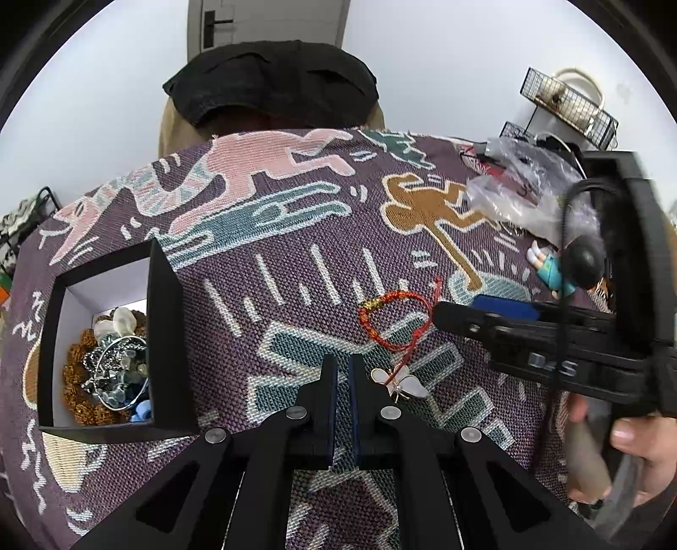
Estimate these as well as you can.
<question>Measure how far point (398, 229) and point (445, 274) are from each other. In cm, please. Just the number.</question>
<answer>6.7</answer>
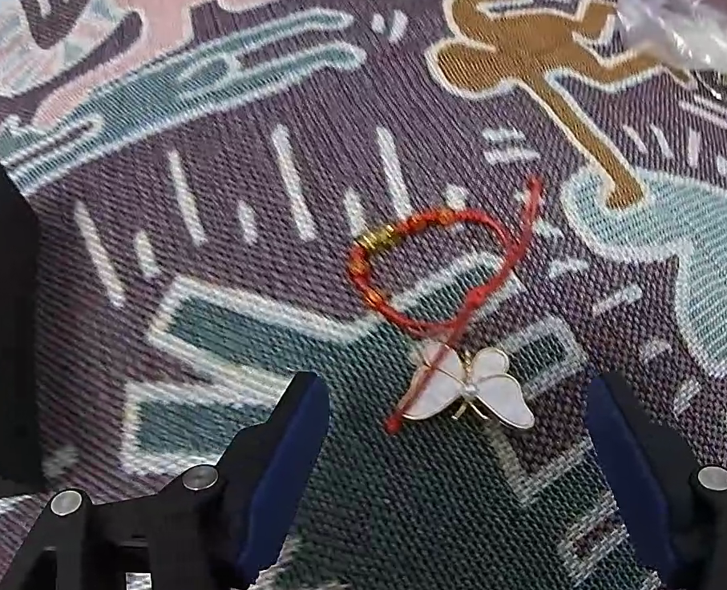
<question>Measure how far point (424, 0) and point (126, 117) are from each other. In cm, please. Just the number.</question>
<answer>19.0</answer>
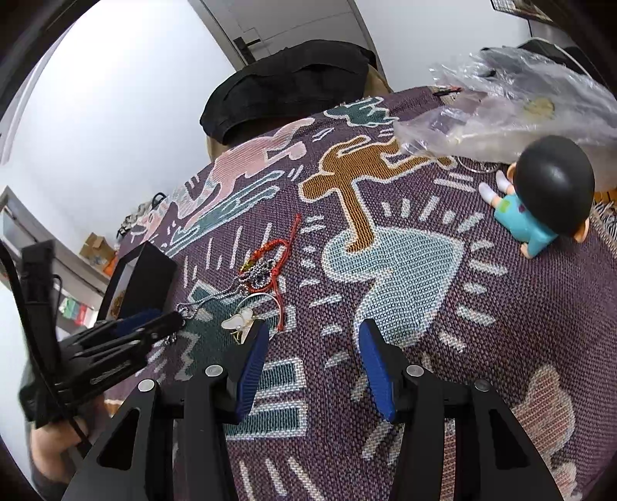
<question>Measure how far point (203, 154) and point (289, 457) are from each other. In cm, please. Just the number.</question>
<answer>184.4</answer>
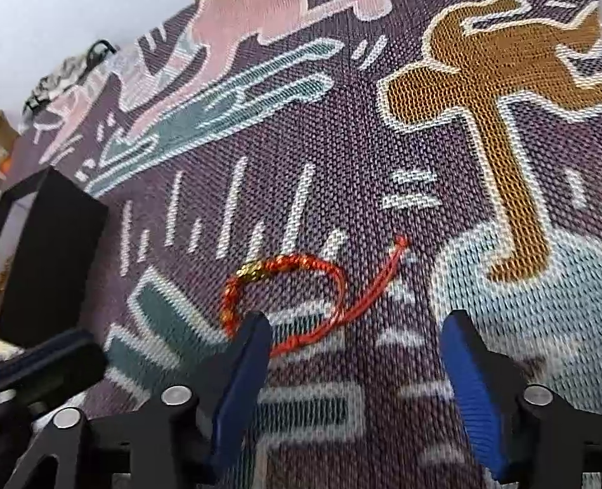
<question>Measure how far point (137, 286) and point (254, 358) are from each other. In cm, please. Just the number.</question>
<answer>13.7</answer>
